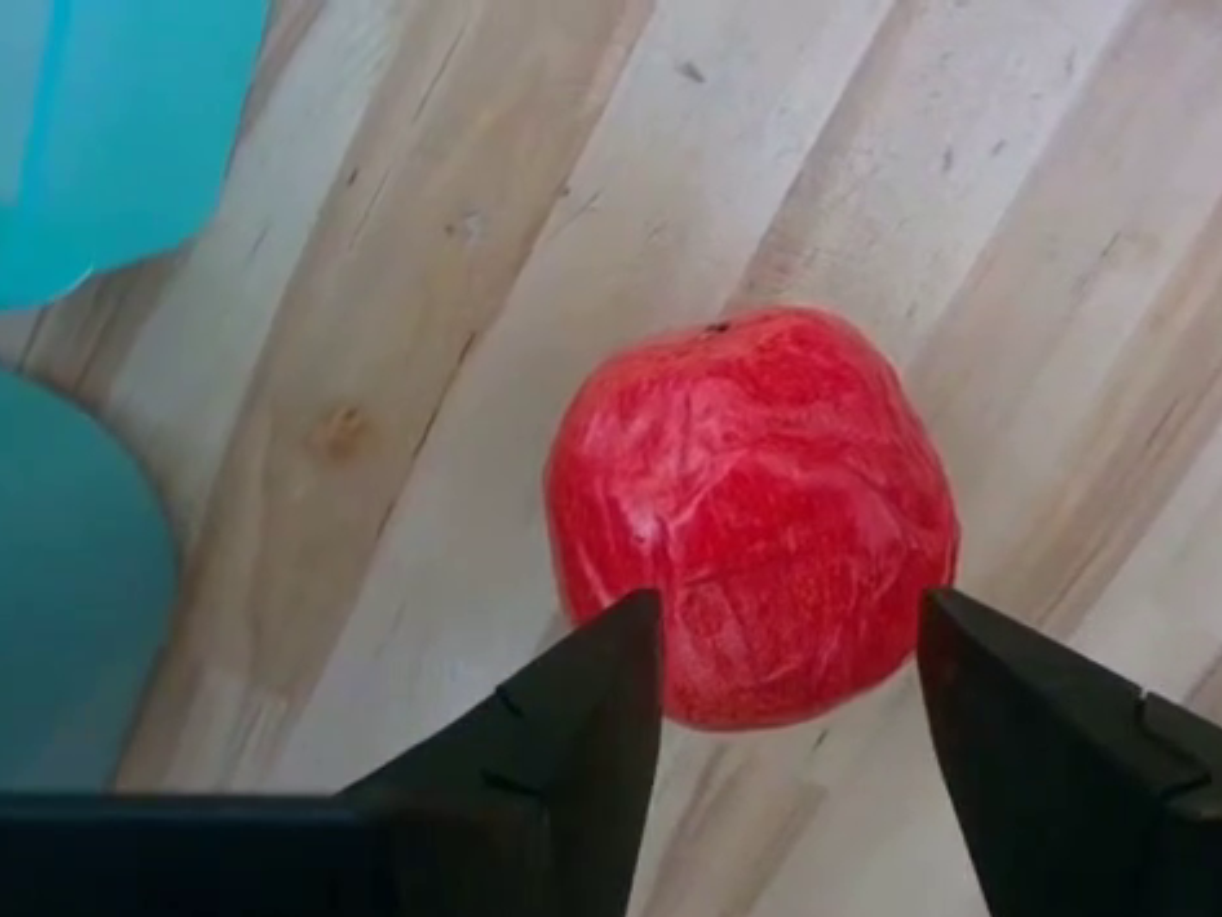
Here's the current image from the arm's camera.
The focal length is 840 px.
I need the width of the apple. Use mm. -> 70 millimeters or so.
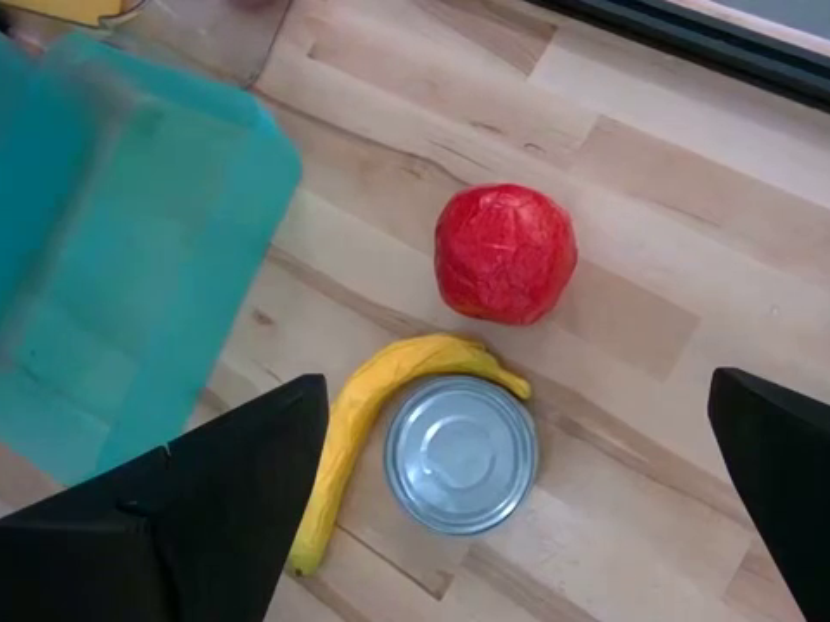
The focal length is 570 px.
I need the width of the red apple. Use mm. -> 73 millimeters or so.
